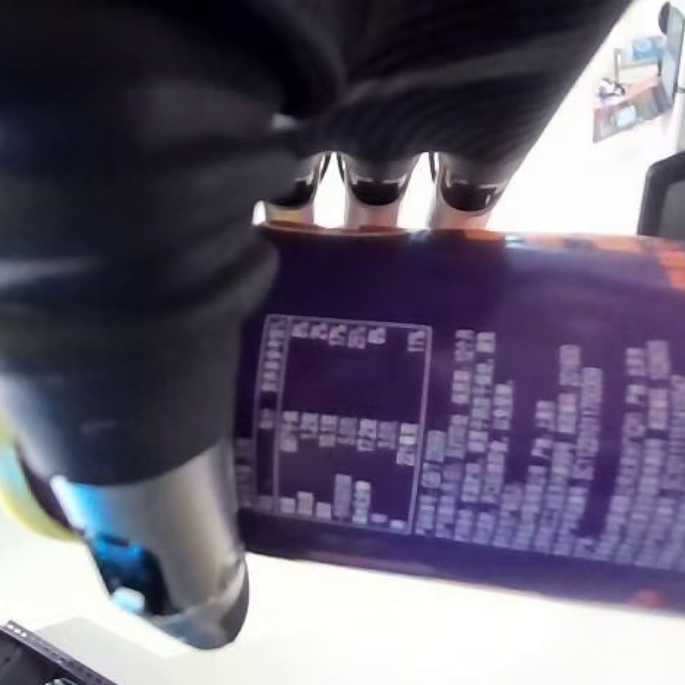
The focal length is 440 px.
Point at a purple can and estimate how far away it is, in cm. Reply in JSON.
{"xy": [521, 413], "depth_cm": 7.5}
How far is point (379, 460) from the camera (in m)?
0.08
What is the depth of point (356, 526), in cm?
8.2
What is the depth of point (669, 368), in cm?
7.4
